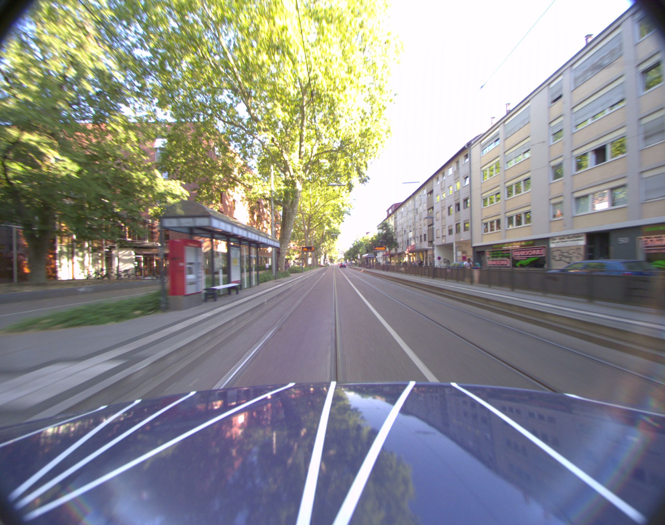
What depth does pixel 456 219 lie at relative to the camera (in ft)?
102

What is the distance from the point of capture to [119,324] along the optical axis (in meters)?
5.73

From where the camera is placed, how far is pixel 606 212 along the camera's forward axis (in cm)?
1383

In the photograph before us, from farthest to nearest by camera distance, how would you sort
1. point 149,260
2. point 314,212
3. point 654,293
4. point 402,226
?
point 402,226 > point 314,212 > point 149,260 > point 654,293

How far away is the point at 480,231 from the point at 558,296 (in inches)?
814

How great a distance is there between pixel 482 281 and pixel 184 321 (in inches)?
484

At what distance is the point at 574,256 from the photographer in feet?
52.3

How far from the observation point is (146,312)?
6.56 meters

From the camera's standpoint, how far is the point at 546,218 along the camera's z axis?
17703 mm

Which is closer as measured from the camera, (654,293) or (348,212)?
(654,293)

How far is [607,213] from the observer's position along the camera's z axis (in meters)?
13.8

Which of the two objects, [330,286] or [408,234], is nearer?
[330,286]

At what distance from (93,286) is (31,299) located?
4035 mm

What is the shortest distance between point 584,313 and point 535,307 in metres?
0.97

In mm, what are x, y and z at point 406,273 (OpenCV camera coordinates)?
(7350, 839, 23506)

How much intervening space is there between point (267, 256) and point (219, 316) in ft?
175

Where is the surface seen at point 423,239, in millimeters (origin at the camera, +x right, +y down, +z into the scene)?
(16469, -4602, 42690)

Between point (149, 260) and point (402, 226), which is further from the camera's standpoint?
point (402, 226)

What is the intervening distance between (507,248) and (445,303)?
1782 cm

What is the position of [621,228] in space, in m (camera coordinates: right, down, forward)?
(16.04, -2.05, 13.04)

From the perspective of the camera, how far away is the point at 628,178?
12.7 meters

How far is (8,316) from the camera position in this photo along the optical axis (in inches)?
297

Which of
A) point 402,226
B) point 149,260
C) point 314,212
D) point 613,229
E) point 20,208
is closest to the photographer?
point 20,208
